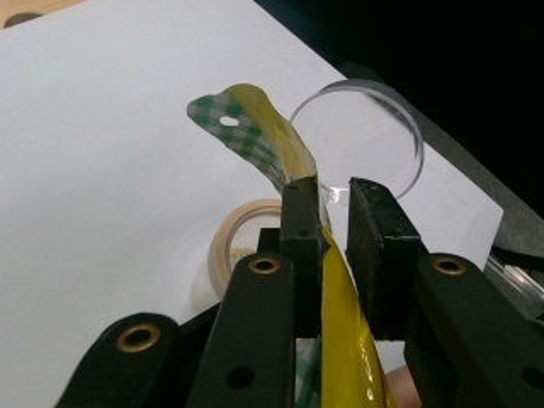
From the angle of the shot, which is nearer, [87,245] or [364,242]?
[364,242]

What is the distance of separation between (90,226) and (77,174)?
47 millimetres

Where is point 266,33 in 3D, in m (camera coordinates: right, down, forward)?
(-0.007, -0.211, 0.455)

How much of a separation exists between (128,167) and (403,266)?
28.8 cm

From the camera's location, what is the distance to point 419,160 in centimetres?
19.4

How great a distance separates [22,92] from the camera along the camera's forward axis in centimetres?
32.2

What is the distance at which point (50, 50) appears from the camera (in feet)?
1.144

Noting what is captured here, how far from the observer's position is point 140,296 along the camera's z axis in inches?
10.91

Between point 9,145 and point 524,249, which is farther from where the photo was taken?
point 524,249

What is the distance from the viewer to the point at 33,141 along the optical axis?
0.305 meters

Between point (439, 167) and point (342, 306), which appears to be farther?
point (439, 167)

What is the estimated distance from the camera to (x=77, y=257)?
276 mm

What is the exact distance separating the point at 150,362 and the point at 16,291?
0.253 metres

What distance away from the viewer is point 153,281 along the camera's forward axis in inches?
11.20

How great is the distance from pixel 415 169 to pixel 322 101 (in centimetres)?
6.3

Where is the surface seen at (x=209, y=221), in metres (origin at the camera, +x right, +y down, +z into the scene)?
(-0.052, 0.015, 0.320)

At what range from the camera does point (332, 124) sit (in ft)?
0.674

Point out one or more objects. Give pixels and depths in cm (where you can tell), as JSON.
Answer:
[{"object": "clear cup", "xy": [361, 138]}, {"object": "tape roll", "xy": [243, 238]}, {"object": "sheet", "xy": [63, 189], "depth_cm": 29.5}, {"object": "packet", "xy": [344, 325]}]
